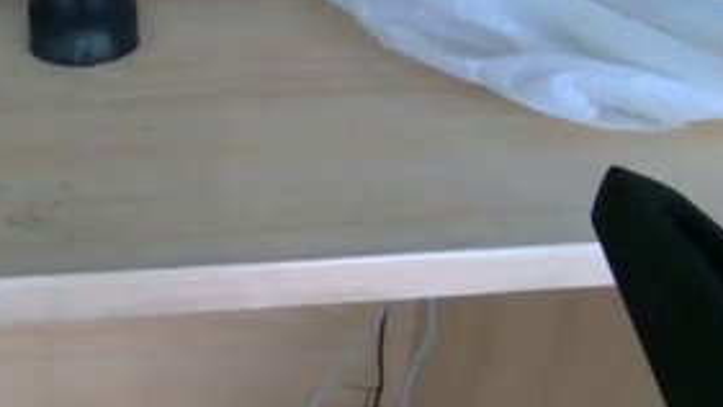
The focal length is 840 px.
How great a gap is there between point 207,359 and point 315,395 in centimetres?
13.6

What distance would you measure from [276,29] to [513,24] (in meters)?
0.114

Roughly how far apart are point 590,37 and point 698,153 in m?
0.058

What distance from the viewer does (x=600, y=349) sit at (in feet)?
1.859

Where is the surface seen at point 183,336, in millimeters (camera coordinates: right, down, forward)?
(-189, 142, 865)

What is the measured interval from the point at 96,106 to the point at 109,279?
0.113 metres

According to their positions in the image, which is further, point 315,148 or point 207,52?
point 207,52

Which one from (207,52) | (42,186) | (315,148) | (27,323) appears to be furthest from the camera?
(207,52)

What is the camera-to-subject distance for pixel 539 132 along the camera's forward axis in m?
0.334

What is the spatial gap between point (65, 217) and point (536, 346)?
46.0 centimetres

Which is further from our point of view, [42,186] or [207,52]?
[207,52]

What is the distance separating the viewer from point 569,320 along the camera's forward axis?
1.974 ft

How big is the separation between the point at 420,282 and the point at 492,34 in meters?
0.129

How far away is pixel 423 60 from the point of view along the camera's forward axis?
1.187 feet

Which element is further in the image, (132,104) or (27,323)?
(132,104)

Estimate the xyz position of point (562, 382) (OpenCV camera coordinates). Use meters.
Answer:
(0.138, 0.127, 0.615)

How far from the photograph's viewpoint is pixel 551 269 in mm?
271

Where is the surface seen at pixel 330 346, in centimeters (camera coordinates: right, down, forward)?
(-3.6, 15.6, 90.4)

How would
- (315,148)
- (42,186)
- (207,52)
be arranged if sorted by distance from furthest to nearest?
(207,52)
(315,148)
(42,186)

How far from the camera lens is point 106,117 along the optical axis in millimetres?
317

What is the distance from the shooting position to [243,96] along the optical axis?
0.340 meters

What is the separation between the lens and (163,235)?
255mm

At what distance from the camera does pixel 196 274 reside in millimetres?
241
